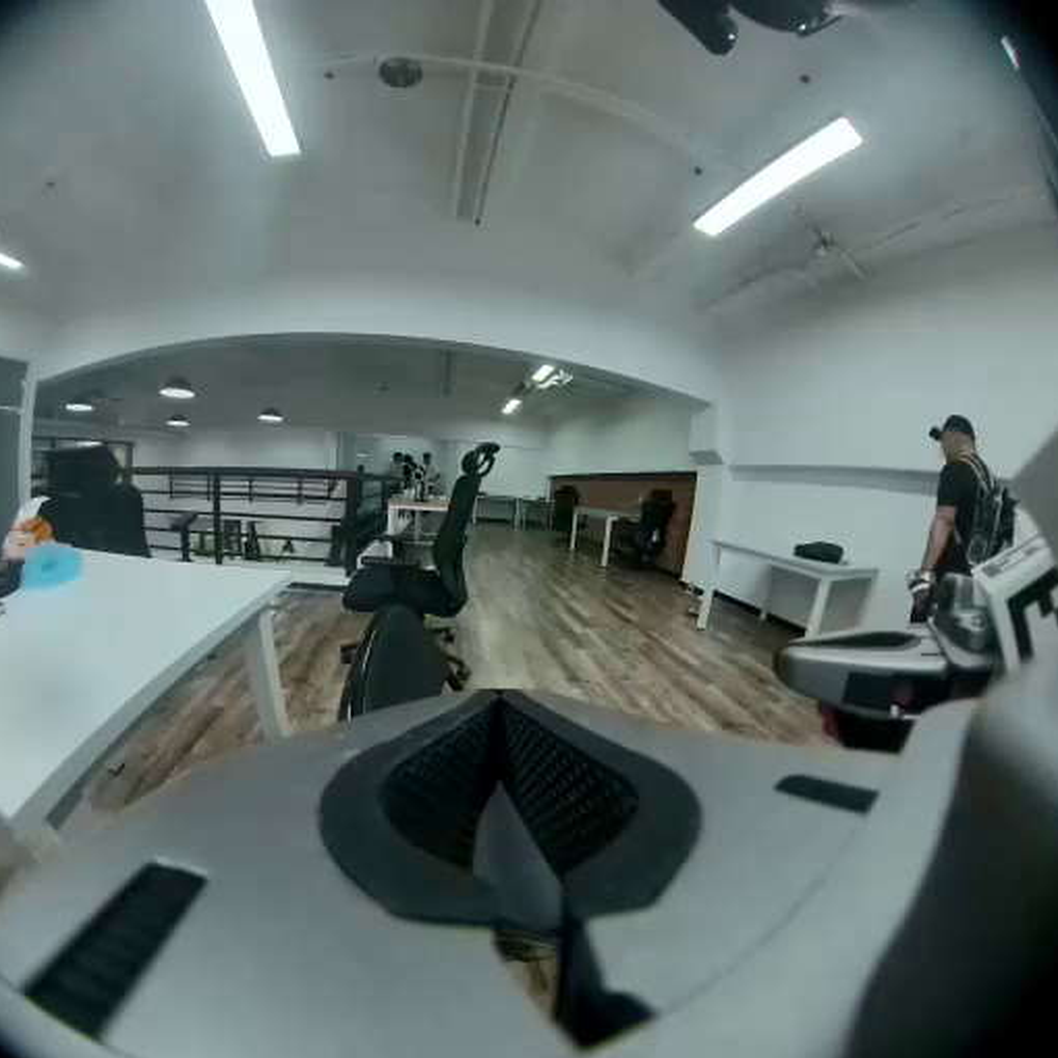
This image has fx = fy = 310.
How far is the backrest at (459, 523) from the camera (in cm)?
152.1
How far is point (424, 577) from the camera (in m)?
1.589
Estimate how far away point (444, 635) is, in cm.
196.6
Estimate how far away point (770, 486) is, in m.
2.543
